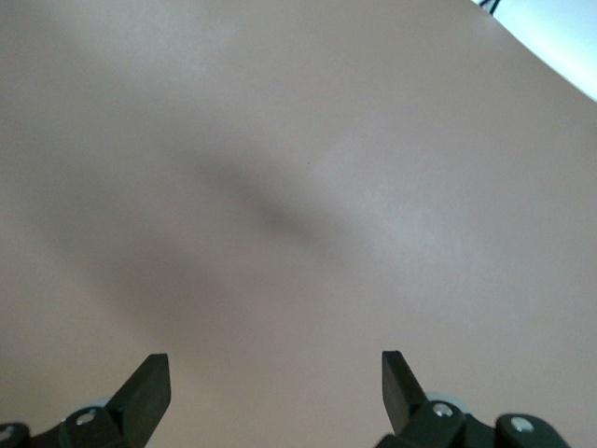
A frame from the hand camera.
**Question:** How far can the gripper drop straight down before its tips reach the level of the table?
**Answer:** I'd estimate 12.9 in.

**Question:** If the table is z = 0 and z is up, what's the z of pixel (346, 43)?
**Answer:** It's 0.0 in up.

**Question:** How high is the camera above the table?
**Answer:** The camera is at 19.1 in.

